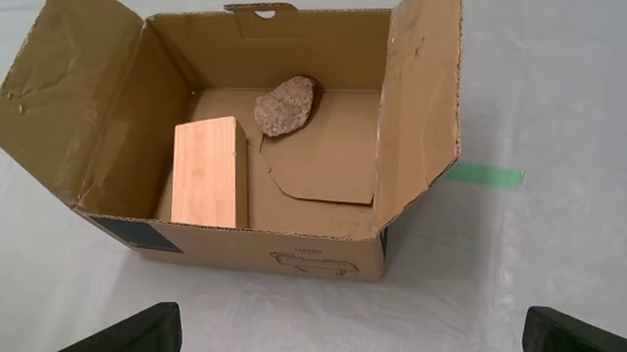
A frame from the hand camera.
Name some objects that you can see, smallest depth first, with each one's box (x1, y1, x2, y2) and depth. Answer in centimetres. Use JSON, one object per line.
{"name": "green tape strip", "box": [445, 161, 524, 189], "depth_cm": 40.4}
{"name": "wooden block", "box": [170, 116, 249, 227], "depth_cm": 41.8}
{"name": "brown rock", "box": [255, 76, 315, 137], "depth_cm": 44.9}

